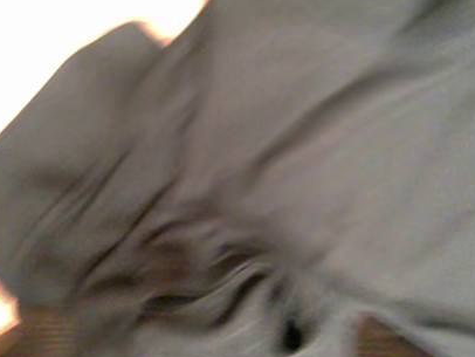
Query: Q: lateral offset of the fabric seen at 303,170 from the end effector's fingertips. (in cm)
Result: 5.9 cm right
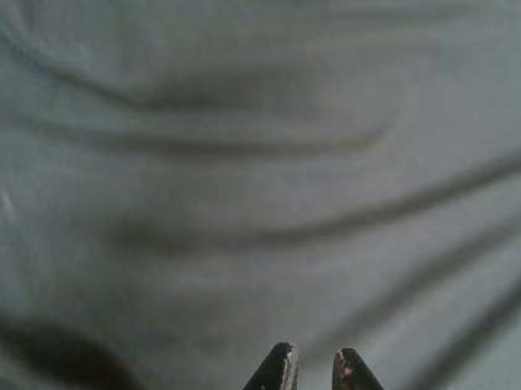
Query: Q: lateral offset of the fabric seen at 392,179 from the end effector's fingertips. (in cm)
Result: 3.9 cm right
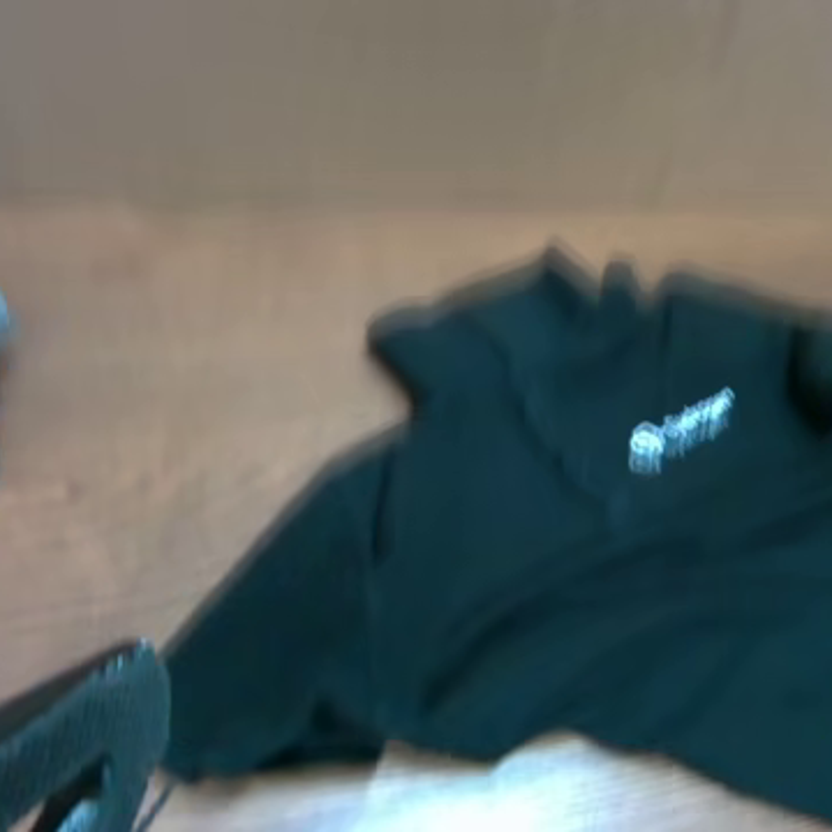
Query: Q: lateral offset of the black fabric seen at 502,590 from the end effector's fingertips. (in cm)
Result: 1.4 cm left
